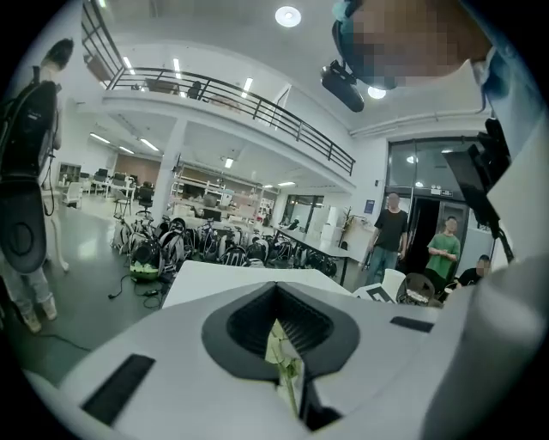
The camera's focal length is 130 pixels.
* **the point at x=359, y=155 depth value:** 396 centimeters
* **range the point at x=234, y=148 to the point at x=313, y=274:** 369 centimeters
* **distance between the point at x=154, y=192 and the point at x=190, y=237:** 121 centimeters
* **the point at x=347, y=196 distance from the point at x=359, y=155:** 163 centimeters
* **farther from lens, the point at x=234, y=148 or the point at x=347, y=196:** the point at x=347, y=196
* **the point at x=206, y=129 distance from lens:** 228 centimeters
